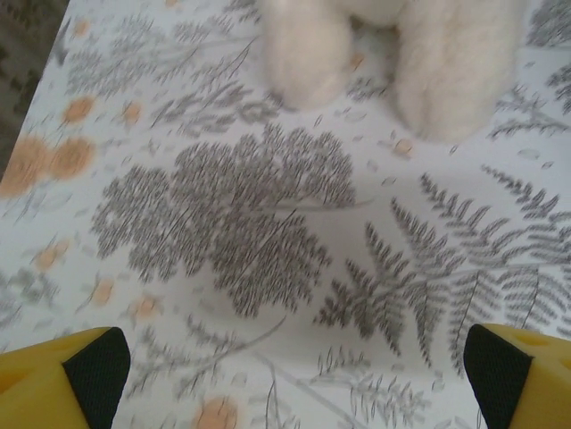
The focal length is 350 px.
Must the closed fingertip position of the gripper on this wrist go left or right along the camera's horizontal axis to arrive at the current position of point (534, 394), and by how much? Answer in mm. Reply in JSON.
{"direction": "right", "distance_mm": 47}

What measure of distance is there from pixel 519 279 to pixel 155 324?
17.5 cm

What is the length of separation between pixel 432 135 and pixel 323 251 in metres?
0.081

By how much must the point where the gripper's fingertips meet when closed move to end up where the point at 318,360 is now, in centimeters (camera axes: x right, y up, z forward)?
(1.2, -3.1, 6.3)

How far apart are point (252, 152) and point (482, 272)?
0.435 feet

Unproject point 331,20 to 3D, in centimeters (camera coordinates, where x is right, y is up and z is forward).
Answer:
(2.1, 9.3, 16.5)

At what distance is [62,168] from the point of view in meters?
0.229

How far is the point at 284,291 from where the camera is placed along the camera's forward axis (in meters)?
0.171

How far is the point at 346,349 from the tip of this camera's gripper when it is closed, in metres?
0.072

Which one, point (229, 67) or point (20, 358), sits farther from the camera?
point (229, 67)

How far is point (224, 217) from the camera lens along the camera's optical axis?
19.1cm

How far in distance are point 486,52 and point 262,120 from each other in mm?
118

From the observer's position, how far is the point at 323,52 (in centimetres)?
17.4

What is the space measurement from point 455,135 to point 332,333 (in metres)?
0.114

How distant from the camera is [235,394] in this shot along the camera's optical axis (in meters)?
0.159

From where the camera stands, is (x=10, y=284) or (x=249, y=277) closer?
(x=249, y=277)

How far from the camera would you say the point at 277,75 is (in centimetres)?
18.7

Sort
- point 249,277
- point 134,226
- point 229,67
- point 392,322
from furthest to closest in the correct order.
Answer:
point 229,67 → point 134,226 → point 249,277 → point 392,322

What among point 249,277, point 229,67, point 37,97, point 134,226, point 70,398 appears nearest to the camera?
point 70,398

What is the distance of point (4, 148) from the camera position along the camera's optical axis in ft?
0.997

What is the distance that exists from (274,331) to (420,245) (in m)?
0.081

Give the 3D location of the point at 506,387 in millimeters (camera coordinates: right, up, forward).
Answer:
(49, -38, 77)

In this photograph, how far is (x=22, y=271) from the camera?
0.683 ft

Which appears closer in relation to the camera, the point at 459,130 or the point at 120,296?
the point at 459,130

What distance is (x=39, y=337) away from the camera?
19.1 cm

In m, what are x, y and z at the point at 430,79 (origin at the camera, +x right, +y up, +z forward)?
(0.065, 0.062, 0.158)

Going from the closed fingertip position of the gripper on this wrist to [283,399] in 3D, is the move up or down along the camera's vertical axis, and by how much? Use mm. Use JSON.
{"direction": "down", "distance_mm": 48}
